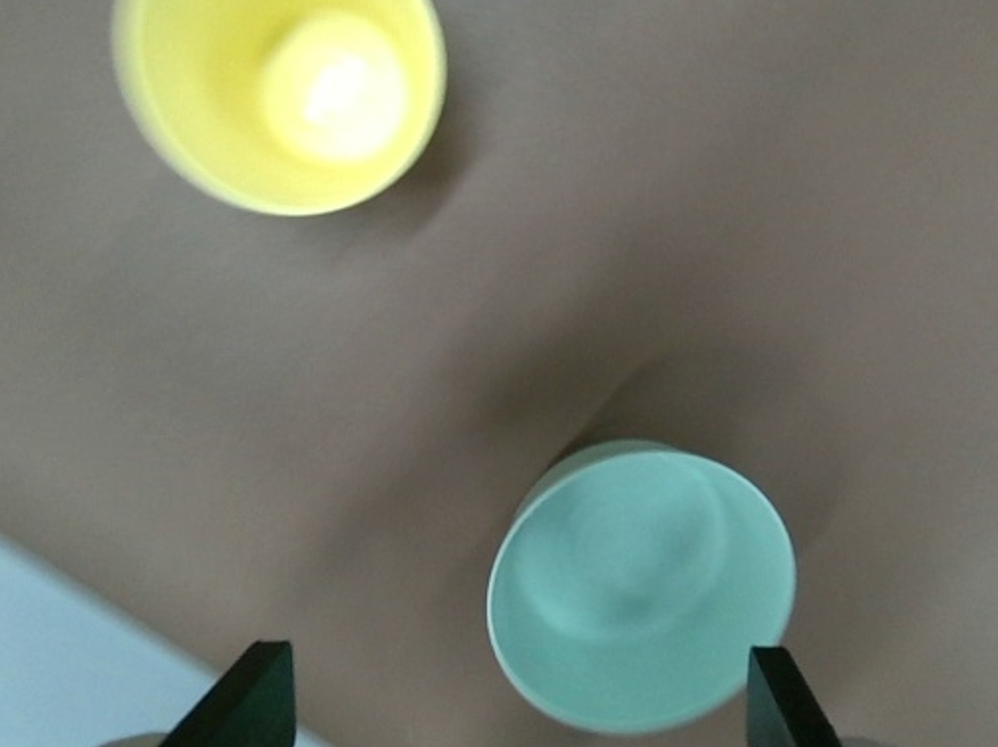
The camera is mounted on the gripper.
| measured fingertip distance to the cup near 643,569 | 18.6 centimeters. |
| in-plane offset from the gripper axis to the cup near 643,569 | 4.1 centimeters to the right, then 4.3 centimeters down. |
